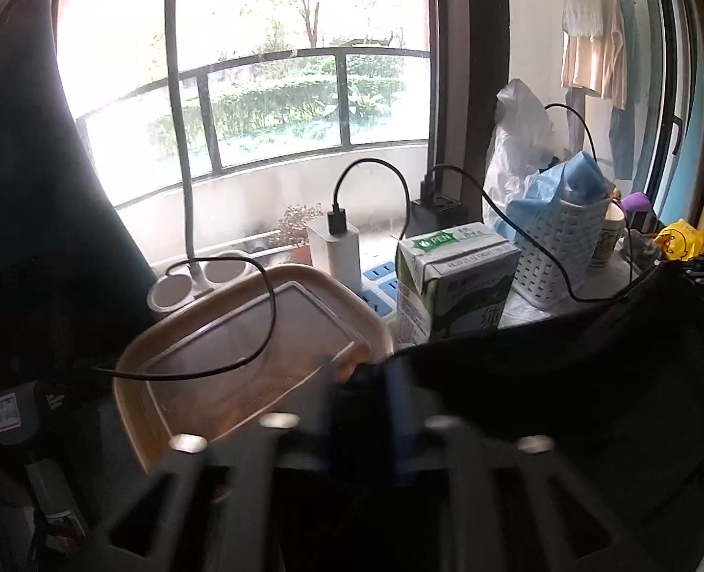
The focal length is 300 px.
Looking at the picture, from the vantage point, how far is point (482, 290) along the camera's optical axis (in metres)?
0.153

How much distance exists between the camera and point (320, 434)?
7.4 centimetres

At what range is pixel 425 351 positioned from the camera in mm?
136

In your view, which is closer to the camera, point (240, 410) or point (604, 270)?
point (240, 410)

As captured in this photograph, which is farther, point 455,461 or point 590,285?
point 590,285

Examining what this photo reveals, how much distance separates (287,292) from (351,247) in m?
0.065

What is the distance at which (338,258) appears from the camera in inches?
8.50

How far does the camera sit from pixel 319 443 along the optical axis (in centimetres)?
7.2

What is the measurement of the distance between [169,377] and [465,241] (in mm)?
171

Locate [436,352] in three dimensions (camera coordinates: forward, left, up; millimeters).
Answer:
(137, -40, -32)

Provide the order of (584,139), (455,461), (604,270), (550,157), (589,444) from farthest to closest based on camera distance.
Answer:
1. (584,139)
2. (604,270)
3. (550,157)
4. (589,444)
5. (455,461)

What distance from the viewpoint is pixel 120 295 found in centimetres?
18.3

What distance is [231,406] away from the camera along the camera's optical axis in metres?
0.127

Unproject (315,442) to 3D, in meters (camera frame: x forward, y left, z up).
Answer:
(0.072, 0.010, -0.042)

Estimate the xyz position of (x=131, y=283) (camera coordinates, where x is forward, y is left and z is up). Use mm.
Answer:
(187, 171, 3)

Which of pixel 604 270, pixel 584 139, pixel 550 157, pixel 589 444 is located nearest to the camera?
pixel 589 444

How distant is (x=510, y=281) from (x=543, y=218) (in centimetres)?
9.7

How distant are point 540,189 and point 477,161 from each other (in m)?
0.137

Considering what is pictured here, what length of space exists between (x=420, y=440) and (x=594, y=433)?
162mm

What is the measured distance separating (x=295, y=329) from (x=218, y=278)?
7.9 centimetres

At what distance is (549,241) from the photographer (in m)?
0.211

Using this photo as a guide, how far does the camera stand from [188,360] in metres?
0.141

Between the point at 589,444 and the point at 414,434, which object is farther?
the point at 589,444
